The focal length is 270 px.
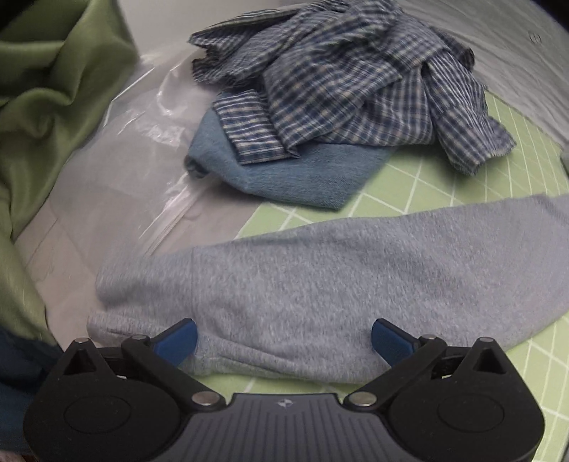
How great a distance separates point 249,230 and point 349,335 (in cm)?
9.9

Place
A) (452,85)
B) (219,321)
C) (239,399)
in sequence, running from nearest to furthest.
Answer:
(239,399) < (219,321) < (452,85)

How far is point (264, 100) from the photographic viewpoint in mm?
223

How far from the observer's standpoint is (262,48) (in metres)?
0.217

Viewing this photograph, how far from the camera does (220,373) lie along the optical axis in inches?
5.70

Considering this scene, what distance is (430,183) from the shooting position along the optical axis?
20.8cm

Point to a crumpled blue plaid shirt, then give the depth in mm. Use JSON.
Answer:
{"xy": [348, 78], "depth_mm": 186}

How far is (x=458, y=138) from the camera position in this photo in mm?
174

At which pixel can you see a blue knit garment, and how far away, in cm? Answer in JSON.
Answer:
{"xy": [296, 173], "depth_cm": 19.7}

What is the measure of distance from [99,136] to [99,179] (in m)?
0.049

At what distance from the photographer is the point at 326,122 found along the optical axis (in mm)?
192

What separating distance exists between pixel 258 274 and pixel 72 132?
1.008ft

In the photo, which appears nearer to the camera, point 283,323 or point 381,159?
point 283,323

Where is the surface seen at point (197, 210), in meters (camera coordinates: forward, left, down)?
(0.196, 0.066, -0.038)

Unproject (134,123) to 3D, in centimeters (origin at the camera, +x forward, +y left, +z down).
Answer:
(20.6, 14.6, -13.5)

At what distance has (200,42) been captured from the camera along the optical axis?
24.1cm

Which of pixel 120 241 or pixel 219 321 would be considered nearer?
pixel 219 321

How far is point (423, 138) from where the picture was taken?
0.198 metres

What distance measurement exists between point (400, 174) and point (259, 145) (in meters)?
0.125
